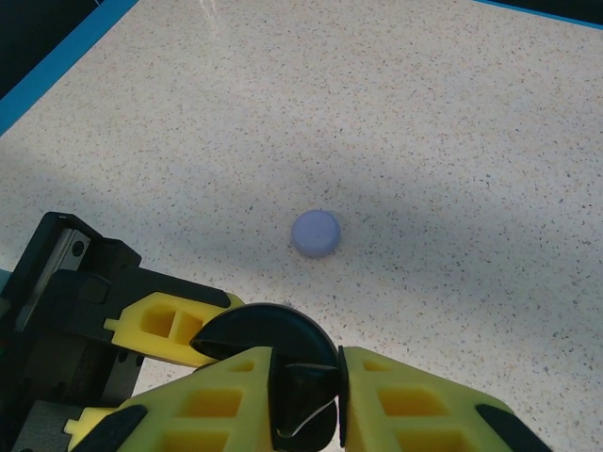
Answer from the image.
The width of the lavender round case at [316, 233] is 4.9 cm.
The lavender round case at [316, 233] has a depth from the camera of 36.9 cm.
